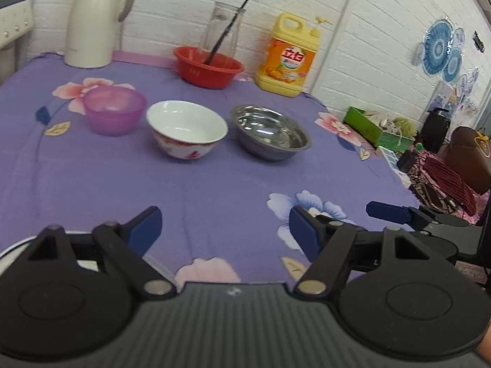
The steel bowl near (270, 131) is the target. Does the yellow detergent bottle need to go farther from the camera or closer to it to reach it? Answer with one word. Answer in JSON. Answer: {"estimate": "closer"}
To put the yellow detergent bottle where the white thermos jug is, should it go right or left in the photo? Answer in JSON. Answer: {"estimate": "left"}
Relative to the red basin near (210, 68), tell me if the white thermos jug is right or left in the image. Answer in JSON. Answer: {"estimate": "left"}
